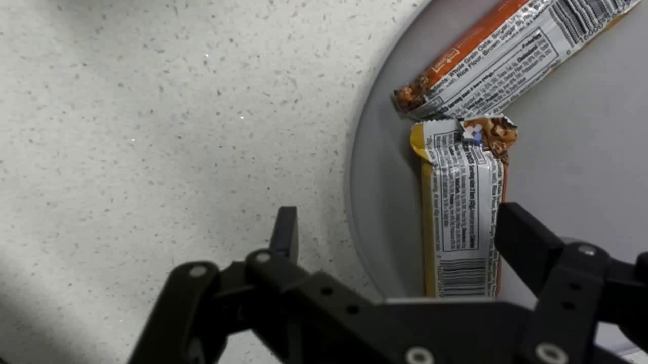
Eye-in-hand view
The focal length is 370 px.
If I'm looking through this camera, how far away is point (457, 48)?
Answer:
18 centimeters
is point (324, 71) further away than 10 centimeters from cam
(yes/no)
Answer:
yes
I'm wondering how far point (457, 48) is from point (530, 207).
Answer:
11 centimeters
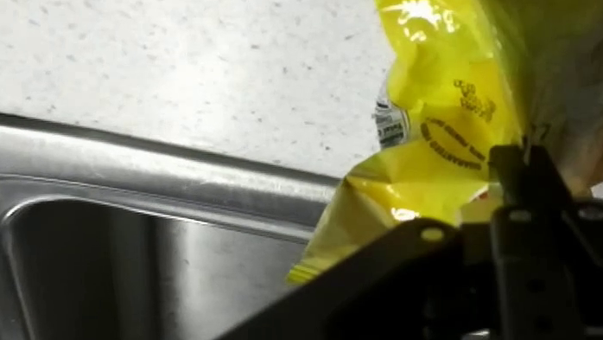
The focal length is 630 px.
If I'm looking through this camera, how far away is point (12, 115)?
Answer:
29 centimeters
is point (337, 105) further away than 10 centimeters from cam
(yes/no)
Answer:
yes
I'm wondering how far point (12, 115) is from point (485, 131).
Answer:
21 centimeters
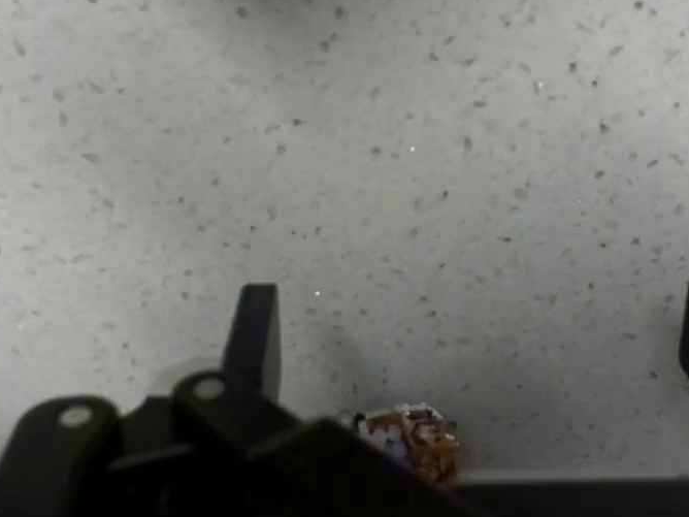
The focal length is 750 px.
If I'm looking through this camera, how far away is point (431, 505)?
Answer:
8 centimeters
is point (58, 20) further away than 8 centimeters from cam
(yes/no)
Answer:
yes
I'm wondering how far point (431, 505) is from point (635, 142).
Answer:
13 centimeters
